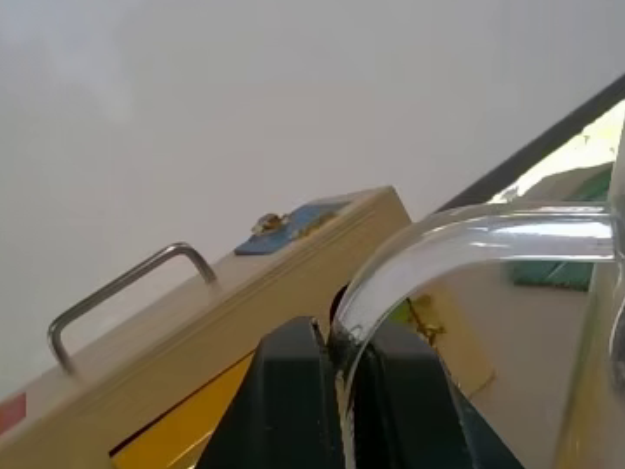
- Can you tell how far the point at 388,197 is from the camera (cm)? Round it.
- Estimated at 39 centimetres.
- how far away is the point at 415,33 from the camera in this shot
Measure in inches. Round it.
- About 33 inches from the camera.
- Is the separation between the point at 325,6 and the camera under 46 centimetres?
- no
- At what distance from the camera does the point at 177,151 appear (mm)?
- 725 millimetres or so.
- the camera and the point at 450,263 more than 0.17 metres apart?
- no
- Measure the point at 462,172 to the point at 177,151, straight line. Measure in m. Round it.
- Estimated: 0.35 metres.
